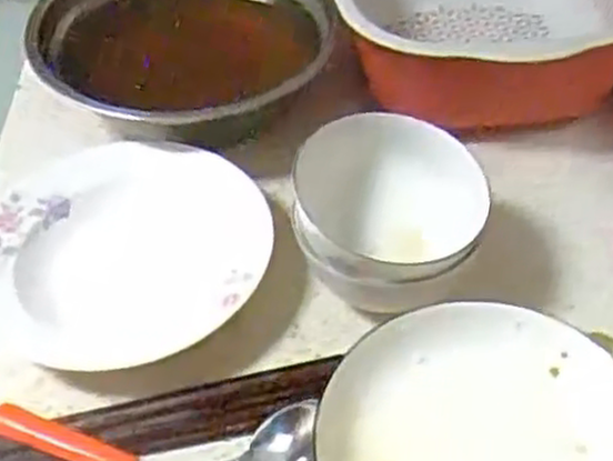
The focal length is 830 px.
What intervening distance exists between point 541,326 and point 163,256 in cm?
25.9

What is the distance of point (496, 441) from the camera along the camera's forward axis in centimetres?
46.1

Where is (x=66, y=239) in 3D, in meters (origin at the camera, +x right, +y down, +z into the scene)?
(-0.169, 0.006, 0.597)

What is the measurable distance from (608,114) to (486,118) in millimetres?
100

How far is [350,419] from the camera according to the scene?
1.502ft

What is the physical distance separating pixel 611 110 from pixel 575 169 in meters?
0.060

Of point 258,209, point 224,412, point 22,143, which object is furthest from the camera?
point 22,143

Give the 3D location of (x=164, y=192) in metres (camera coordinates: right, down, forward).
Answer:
(-0.102, -0.027, 0.608)

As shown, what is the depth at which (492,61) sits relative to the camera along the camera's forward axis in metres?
0.595

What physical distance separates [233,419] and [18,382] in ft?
0.468

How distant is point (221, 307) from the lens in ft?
1.762

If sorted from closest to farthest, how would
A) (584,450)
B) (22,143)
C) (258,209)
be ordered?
(584,450) < (258,209) < (22,143)

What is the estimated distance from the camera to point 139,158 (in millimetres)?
625

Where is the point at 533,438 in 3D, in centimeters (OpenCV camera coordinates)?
(12.8, 11.7, 46.2)

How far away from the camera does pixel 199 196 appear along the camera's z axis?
0.599m

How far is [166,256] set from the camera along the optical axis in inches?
22.87

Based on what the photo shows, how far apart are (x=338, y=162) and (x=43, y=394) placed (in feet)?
0.783

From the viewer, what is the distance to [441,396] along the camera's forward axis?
1.564ft

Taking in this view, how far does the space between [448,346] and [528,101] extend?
24.3cm

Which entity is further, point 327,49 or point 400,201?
point 327,49

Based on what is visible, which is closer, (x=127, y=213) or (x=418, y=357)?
(x=418, y=357)

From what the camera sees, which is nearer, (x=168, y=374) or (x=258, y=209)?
(x=168, y=374)

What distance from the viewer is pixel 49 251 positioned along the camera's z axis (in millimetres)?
594
